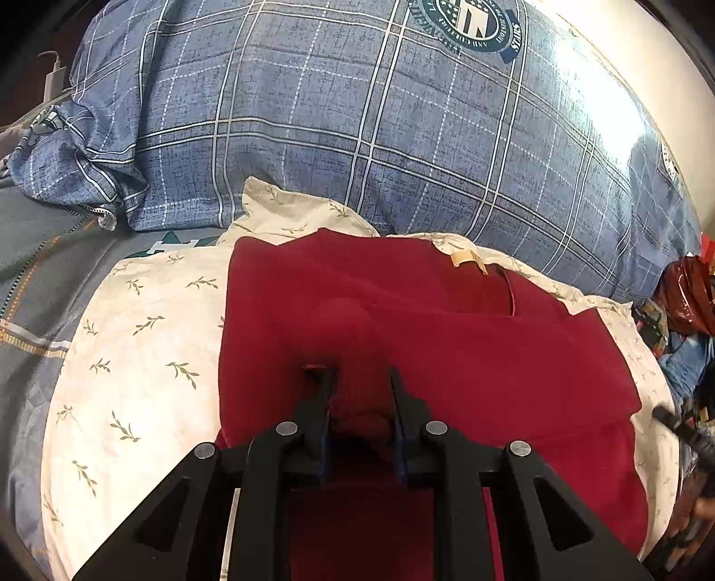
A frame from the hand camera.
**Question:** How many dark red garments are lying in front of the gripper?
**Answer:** One

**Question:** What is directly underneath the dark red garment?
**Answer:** A cream cloth with a leafy sprig pattern

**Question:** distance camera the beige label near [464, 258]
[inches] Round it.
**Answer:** Around 11 inches.

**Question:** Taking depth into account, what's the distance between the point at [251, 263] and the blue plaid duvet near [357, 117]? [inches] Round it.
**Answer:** Around 8 inches.

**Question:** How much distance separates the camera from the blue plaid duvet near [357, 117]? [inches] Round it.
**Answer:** Around 9 inches.

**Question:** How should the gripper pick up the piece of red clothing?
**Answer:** Pinch a fold of the fabric and lift slowly

